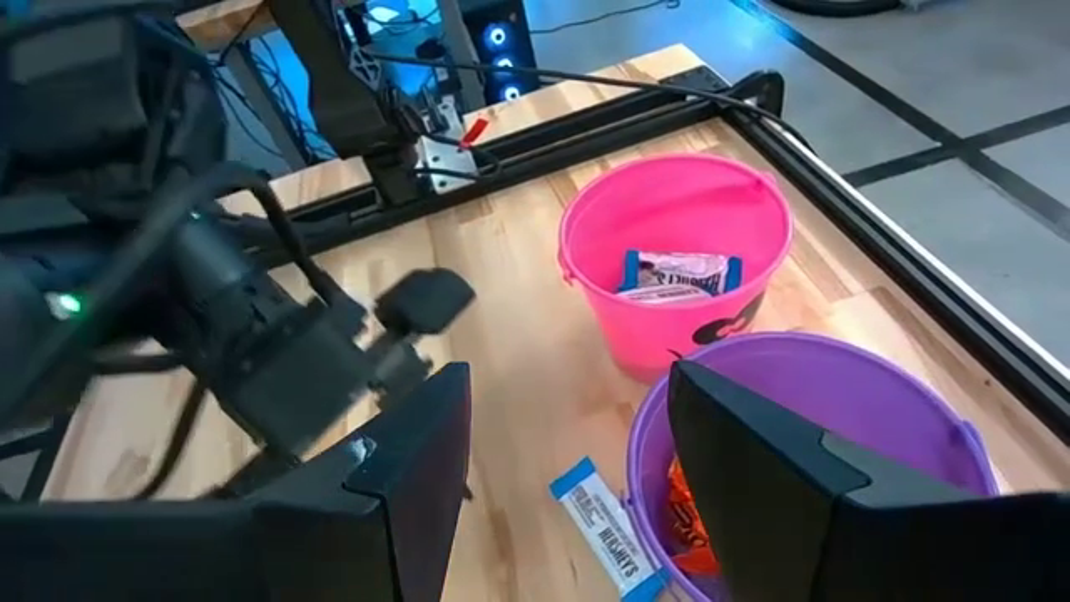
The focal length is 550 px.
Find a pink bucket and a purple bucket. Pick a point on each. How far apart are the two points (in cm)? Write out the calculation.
Pink bucket: pixel (677, 203), depth ≈ 41.9 cm
Purple bucket: pixel (826, 378), depth ≈ 28.4 cm
Offset across the image ≈ 12.3 cm
Depth offset = 41.9 − 28.4 = 13.5 cm
Straight-line distance = √(offset across the image² + depth offset²) = √(12.3² + 13.5²) = 18.3 cm
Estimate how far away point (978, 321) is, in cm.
37.1
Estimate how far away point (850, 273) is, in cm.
43.5
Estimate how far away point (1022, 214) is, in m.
1.463
